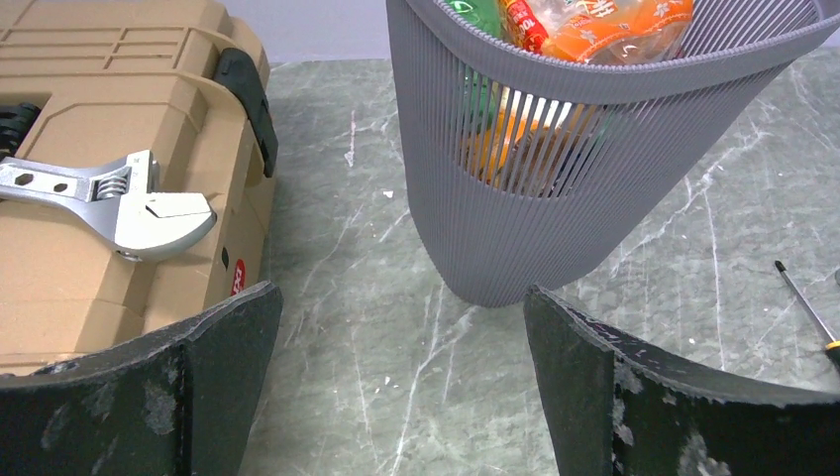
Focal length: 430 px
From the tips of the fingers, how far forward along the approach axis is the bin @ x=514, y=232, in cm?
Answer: 12.2
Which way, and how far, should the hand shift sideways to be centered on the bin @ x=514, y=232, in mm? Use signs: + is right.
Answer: +75
